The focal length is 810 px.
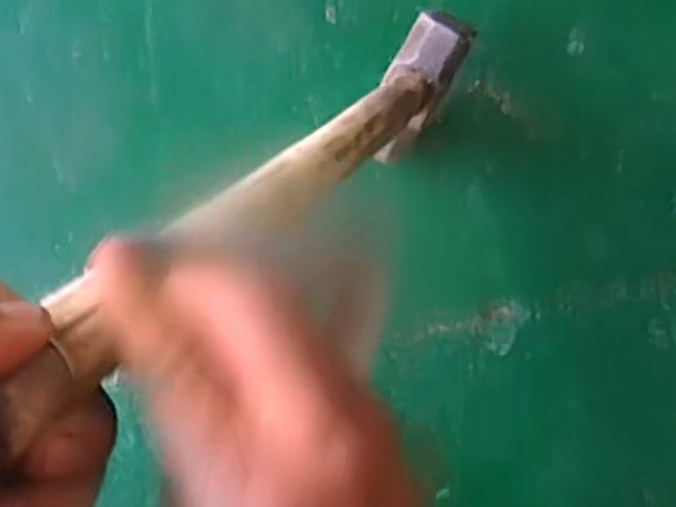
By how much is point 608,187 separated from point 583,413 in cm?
15.5

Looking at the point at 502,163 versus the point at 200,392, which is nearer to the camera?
the point at 200,392

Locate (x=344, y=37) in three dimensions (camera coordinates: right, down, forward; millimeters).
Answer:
(5, -155, 566)

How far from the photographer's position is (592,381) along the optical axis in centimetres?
58.6

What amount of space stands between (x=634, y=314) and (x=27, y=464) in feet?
1.54

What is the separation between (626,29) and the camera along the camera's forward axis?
1.898 feet

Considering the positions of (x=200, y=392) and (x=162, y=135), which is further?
(x=162, y=135)

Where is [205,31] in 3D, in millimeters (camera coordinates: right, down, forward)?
(-95, -159, 557)

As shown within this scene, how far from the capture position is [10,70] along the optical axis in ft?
1.80

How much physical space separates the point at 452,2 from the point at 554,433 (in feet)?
1.00

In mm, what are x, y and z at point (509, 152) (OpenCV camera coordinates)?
(121, -73, 580)

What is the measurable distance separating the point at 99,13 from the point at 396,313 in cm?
30.1

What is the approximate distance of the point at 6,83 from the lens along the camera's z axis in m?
0.55

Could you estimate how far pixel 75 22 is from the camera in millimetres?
552

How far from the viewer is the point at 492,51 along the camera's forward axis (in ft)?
1.89

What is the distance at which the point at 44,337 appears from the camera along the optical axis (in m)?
0.22

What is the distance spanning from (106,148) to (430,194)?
232mm

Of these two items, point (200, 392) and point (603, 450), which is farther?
point (603, 450)

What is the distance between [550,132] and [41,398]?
0.44 m

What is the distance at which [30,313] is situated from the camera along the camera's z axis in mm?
216

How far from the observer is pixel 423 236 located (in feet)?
1.89
